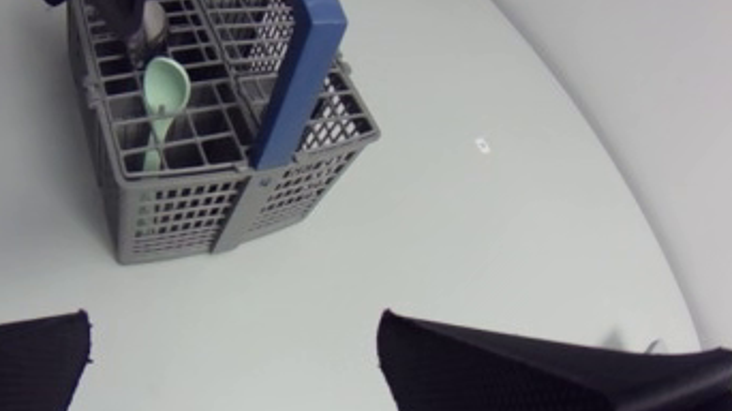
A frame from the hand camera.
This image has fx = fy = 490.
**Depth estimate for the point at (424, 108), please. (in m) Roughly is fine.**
I'd estimate 0.50 m.

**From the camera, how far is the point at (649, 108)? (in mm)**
Estimated at 603 mm.

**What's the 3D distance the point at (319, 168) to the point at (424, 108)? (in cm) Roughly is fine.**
~25 cm

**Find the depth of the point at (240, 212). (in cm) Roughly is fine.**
The camera is 27 cm from the point at (240, 212).

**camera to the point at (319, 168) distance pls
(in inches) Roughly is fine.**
The point at (319, 168) sits about 11 in away.

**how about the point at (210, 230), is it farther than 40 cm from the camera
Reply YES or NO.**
NO

